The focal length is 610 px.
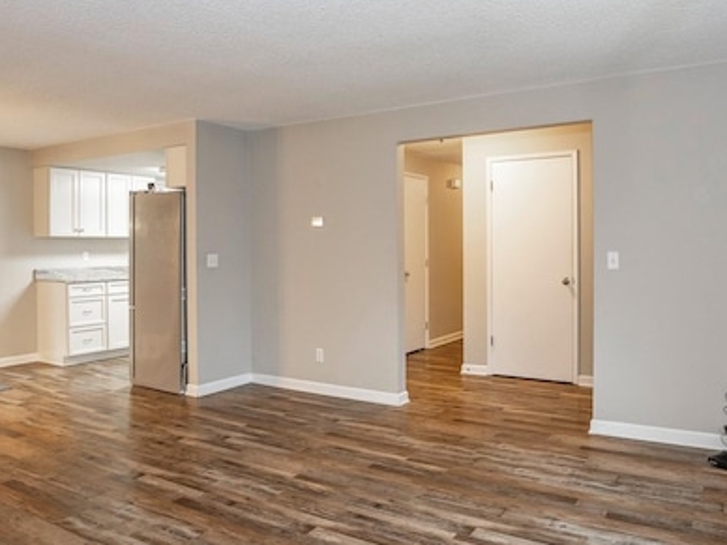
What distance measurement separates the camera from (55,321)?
22.2ft

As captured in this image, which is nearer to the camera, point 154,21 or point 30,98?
point 154,21

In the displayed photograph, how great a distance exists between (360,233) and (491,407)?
177cm

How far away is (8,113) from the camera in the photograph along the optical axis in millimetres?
4865

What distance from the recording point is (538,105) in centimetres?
427

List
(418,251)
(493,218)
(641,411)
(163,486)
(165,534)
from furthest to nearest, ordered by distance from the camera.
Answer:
(418,251)
(493,218)
(641,411)
(163,486)
(165,534)

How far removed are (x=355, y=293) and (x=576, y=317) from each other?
6.75 ft

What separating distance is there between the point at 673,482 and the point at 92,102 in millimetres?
4545

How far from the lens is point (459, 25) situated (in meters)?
3.05

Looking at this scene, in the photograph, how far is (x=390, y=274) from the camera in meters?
5.00

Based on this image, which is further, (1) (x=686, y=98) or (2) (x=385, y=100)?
(2) (x=385, y=100)

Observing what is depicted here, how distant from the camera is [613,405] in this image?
4.08 metres

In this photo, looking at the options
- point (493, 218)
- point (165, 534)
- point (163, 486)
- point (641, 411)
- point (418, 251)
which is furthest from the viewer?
point (418, 251)

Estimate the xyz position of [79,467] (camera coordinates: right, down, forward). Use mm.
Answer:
(-1673, 1148, 3595)

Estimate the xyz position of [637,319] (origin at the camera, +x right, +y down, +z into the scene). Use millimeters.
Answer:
(1778, 302, 3992)

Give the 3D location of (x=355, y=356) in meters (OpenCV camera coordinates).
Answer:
(-0.07, 0.72, 5.21)

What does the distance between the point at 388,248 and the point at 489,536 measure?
2699mm

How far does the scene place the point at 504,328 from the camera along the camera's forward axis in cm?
599

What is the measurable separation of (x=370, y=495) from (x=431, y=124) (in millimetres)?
2815

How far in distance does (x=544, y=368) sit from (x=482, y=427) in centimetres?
168

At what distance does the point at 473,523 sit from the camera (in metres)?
2.83

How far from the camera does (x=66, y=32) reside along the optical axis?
3.09 meters

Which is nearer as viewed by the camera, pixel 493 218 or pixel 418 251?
pixel 493 218
